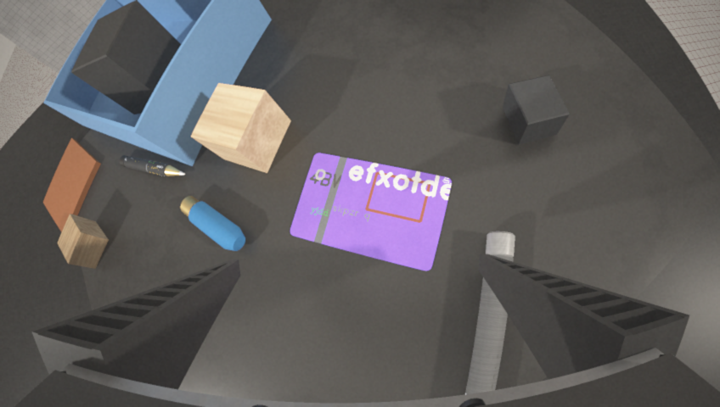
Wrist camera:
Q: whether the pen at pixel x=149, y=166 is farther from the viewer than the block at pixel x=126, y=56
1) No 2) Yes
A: 2
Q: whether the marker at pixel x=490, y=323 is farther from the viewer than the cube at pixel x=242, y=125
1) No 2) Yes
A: 1
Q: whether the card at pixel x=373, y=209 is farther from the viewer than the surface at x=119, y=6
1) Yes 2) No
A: 2
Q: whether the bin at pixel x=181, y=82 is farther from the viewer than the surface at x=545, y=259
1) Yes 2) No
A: 1
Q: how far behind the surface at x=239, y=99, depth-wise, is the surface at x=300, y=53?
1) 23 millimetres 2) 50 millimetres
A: 2
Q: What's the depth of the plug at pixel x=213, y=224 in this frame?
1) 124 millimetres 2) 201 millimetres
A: 2
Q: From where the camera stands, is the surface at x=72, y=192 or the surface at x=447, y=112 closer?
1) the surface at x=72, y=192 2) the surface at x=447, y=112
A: 2
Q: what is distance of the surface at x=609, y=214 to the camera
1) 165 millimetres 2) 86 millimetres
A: 1
